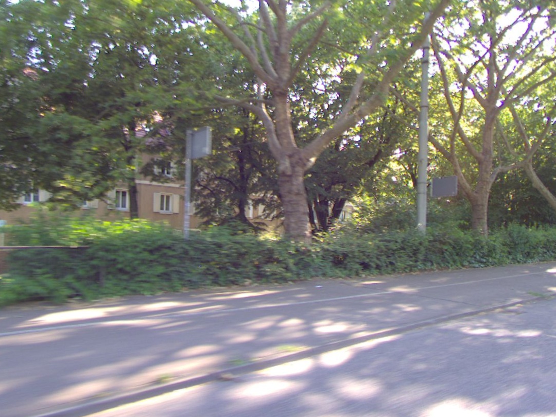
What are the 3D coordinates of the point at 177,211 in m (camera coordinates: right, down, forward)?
(-8.73, 0.28, 43.54)

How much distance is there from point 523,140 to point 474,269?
2065cm

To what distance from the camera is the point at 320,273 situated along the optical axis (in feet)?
46.4

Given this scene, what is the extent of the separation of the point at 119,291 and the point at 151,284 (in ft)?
2.45

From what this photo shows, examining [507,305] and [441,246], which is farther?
[441,246]

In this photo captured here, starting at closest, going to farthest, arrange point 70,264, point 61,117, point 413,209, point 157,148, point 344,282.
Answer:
point 70,264
point 344,282
point 61,117
point 413,209
point 157,148

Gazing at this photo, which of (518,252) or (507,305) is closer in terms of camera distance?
(507,305)

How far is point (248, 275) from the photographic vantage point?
12811 millimetres

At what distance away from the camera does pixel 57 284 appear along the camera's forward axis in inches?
360

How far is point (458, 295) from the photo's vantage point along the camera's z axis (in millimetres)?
12149

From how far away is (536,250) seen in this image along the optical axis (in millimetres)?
25727

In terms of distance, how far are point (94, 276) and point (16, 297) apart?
5.40 ft

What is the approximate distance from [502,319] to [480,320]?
1.44 ft

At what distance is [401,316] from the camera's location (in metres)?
9.09

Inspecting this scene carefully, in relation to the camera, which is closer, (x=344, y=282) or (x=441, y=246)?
(x=344, y=282)

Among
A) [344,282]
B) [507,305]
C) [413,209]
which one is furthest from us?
[413,209]

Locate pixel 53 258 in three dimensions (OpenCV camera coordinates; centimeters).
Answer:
(-429, 91, 931)

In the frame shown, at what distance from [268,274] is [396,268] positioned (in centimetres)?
561

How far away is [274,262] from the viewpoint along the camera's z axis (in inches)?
522

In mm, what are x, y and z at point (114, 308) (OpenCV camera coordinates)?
(-2726, 1609, 8219)

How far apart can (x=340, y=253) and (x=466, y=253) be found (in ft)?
22.8

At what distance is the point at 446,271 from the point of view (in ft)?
58.3

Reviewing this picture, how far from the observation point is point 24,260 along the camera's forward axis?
9266 millimetres
